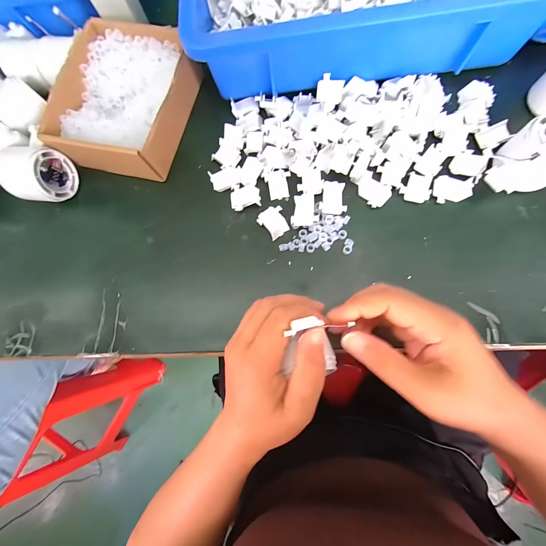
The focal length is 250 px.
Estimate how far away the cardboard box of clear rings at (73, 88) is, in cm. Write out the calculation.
Edge pixels: (150, 25), (95, 170)
True size ≈ 18.7 cm
Size in the image = √((150 − 95)² + (170 − 25)²) = 155 px
Distance from the camera = focal length × true size / size in the image = 250 × 18.7 / 155 = 30.2 cm
